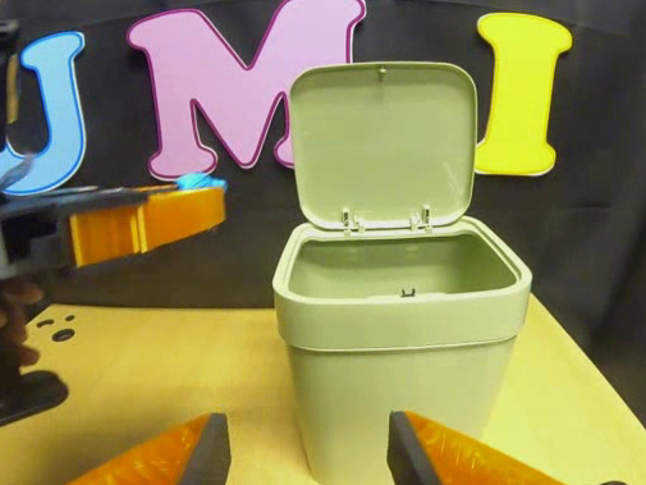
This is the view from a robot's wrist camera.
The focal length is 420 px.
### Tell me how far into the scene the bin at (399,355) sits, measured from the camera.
27.6cm

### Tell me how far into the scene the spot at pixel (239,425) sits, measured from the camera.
47.7cm

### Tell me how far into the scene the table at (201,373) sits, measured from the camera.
58.9cm

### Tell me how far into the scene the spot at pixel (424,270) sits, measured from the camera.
47.4cm

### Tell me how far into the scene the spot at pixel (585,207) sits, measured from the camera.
62.5cm

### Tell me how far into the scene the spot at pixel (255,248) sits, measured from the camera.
68.9cm

